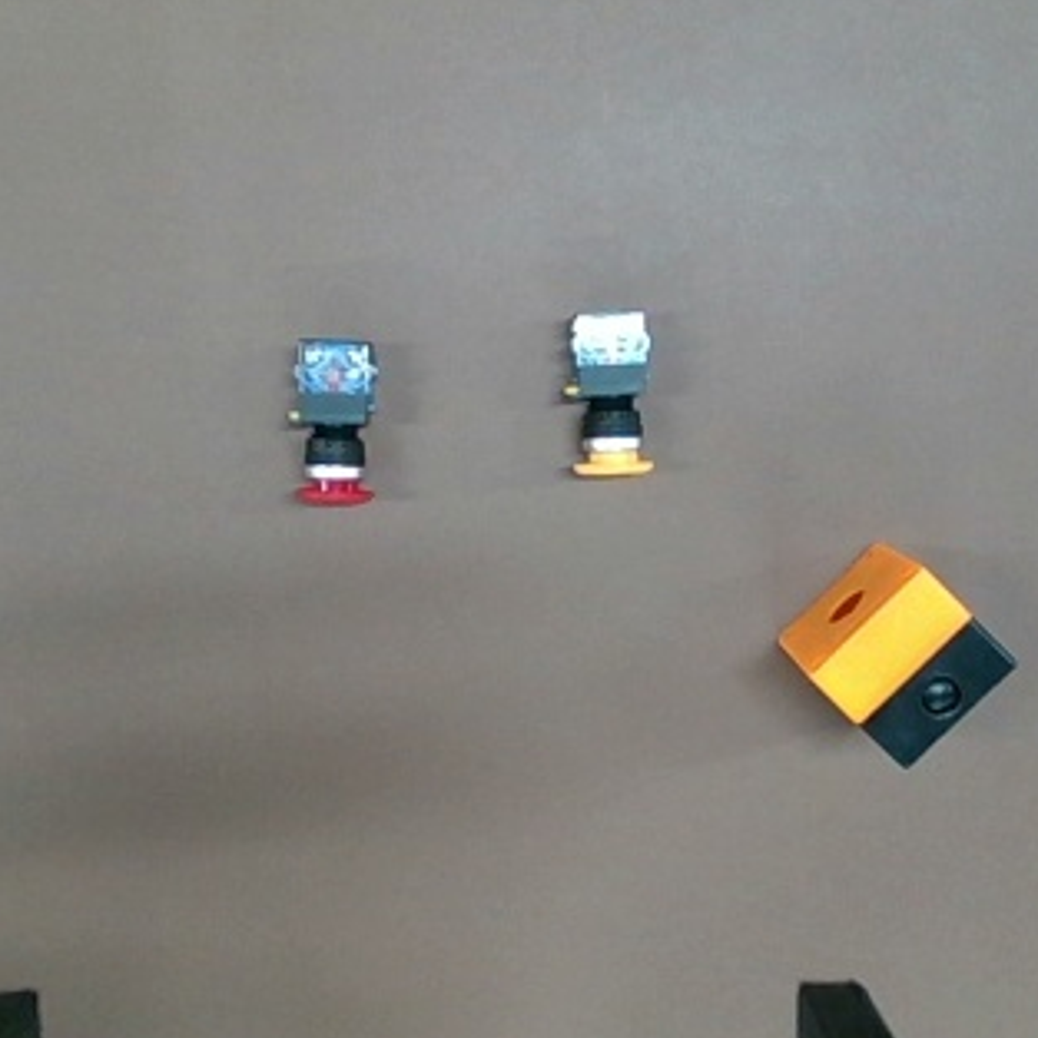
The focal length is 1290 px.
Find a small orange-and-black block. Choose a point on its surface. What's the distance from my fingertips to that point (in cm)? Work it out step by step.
Where the fingertips would meet: at (420, 1009), depth ≈ 16.4 cm
Small orange-and-black block: at (890, 645), depth ≈ 57.8 cm
Forward = object depth − fingertip depth = 57.8 − 16.4 = 41.4 cm
Right of the fingertips ≈ 18.4 cm
Down from the fingertips ≈ -1.4 cm
Distance = √(forward² + right² + down²) = √(41.4² + 18.4² + (-1.4)²) = 45.3 cm
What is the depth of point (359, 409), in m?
0.607
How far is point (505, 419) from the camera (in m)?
0.637
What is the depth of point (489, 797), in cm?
67.0
